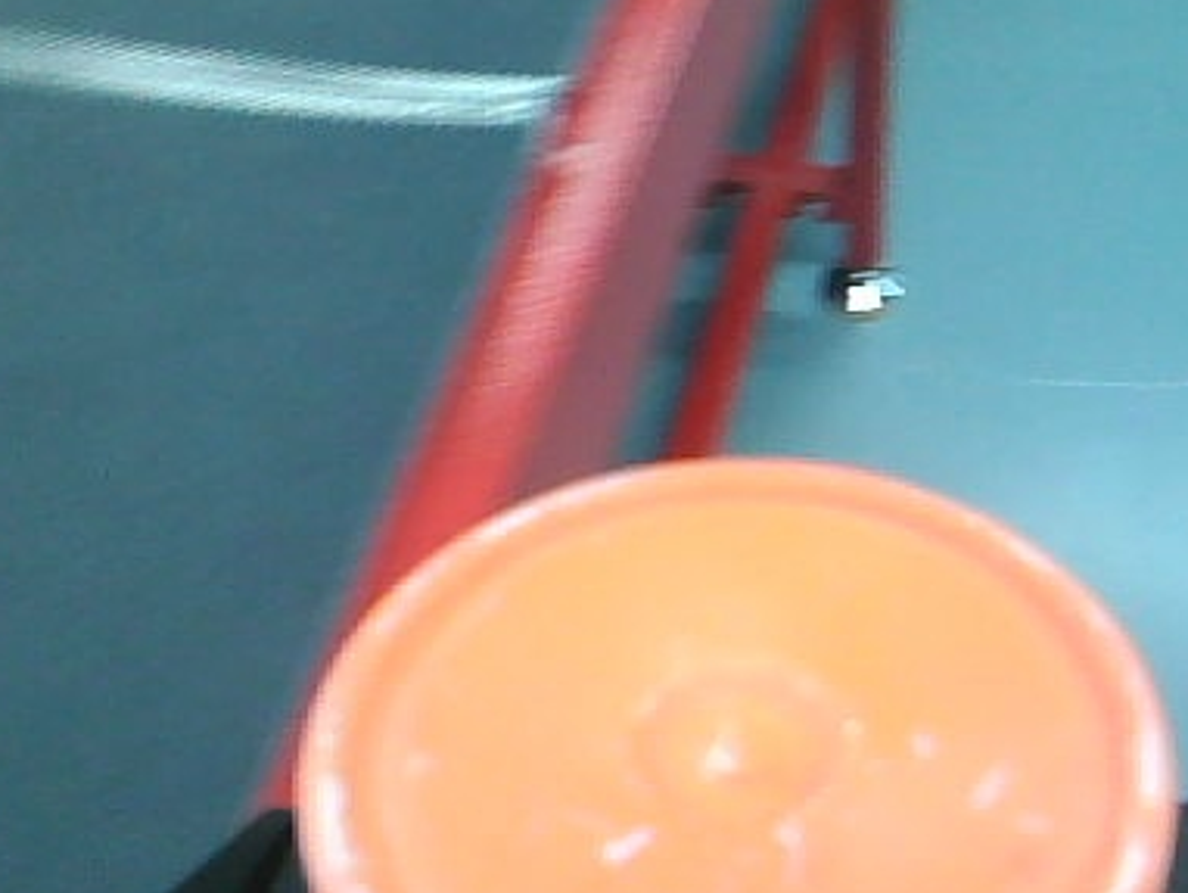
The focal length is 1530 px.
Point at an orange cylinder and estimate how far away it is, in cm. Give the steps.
Pixel: (738, 813)
Opposite edges: (309, 871), (1164, 871)
Span in pixels = 1164 - 309 = 855 px
True span: about 4.9 cm
Distance = focal length * true span / span in pixels = 1530 * 4.9 / 855 = 8.8 cm
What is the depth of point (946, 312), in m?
1.653
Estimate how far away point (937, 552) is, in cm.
10.2
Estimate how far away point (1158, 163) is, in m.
1.743
